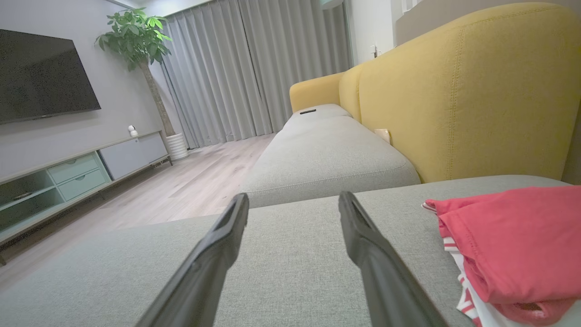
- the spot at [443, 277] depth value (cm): 22.2
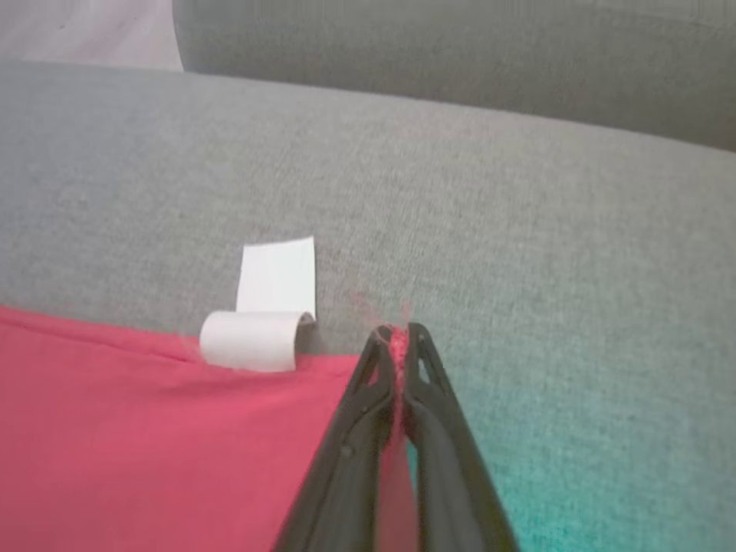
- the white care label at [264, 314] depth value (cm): 11.2
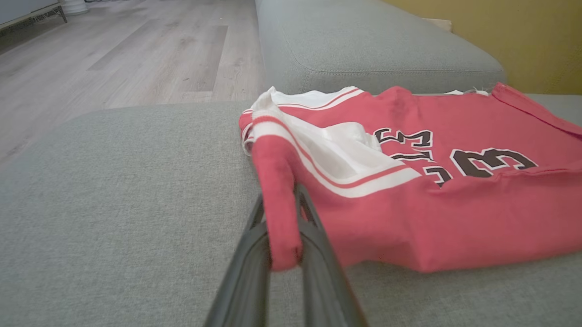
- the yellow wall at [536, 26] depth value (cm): 56.9
